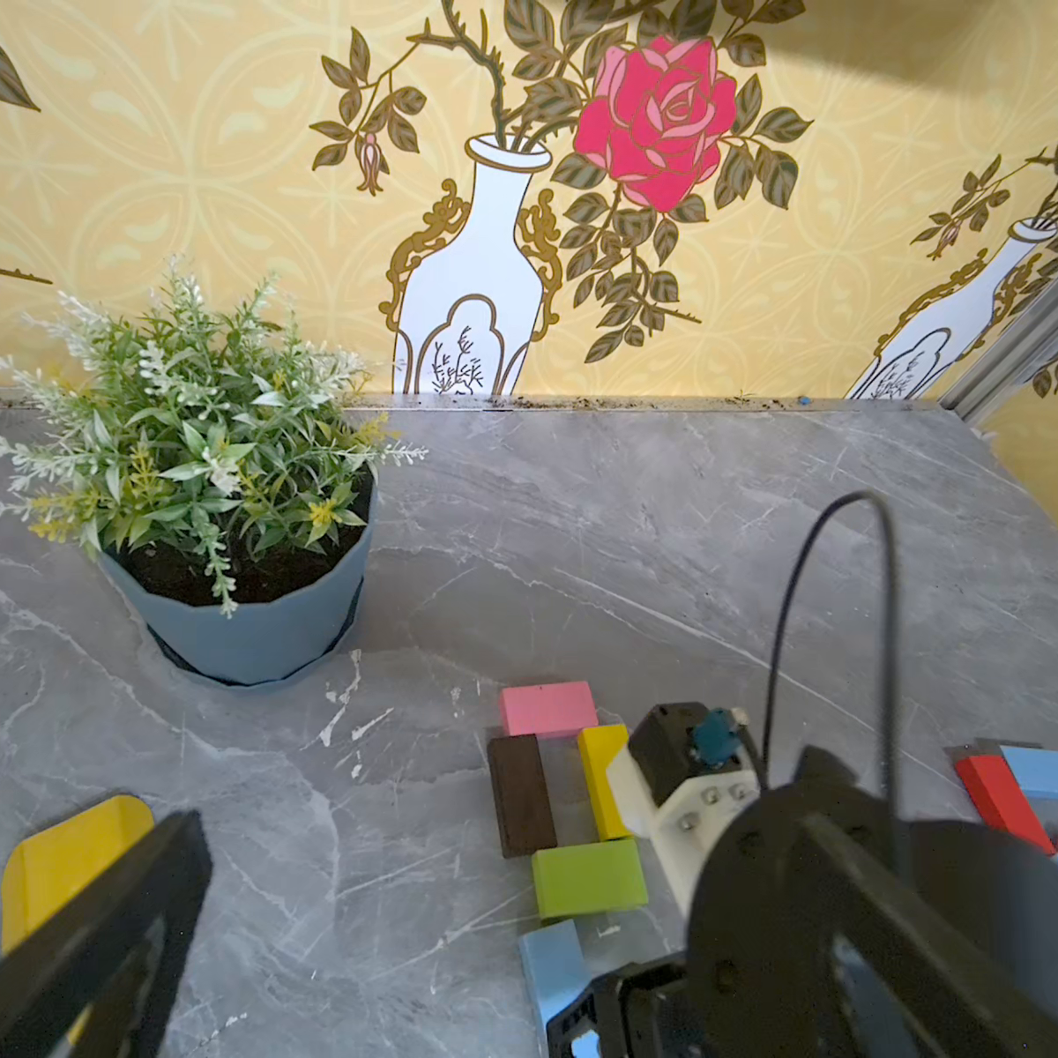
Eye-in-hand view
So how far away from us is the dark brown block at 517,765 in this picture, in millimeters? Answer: Somewhere near 352 mm.
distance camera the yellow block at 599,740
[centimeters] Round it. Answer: Close to 37 cm.
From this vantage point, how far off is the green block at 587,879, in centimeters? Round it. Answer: Roughly 32 cm from the viewpoint.
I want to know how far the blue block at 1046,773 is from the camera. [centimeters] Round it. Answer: The blue block at 1046,773 sits about 42 cm away.
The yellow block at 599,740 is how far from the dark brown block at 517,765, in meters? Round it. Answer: I'd say 0.06 m.
